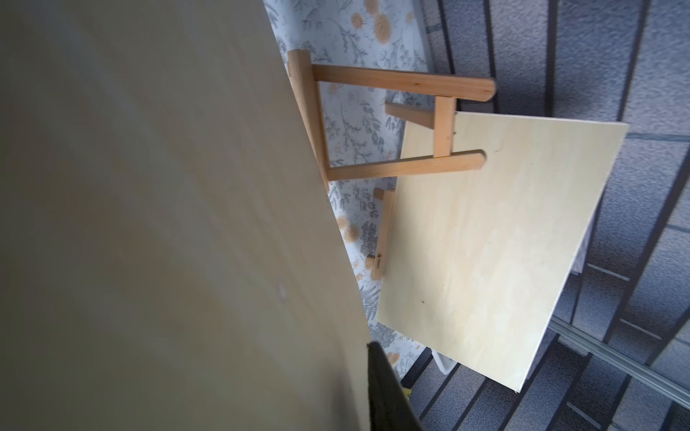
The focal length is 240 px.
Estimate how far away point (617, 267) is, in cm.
55.0
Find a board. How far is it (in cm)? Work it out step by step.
Pixel: (487, 229)
Edges: (433, 348), (528, 117)
Size in pixels = √((528 − 433)² + (348 − 117)²) = 250 px
Physical size ≈ 43.9 cm
Depth = focal length × physical size ÷ size in pixels = 240 × 43.9 ÷ 250 = 42.1 cm
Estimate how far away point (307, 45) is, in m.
0.37
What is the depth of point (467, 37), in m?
0.45
